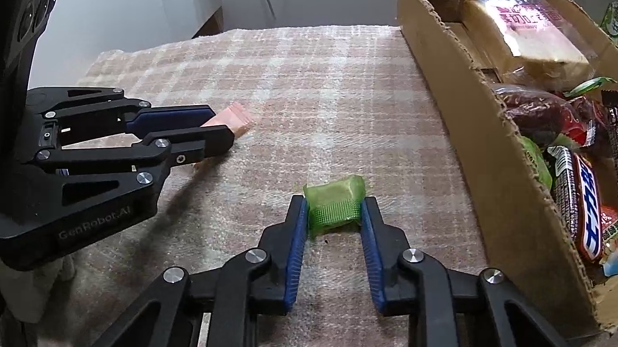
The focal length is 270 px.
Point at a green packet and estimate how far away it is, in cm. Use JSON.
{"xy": [334, 202], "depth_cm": 11.9}
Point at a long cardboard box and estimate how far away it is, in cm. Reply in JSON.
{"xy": [526, 238], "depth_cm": 6.4}
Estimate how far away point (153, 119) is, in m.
0.127
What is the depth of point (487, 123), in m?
0.087
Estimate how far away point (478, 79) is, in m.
0.087
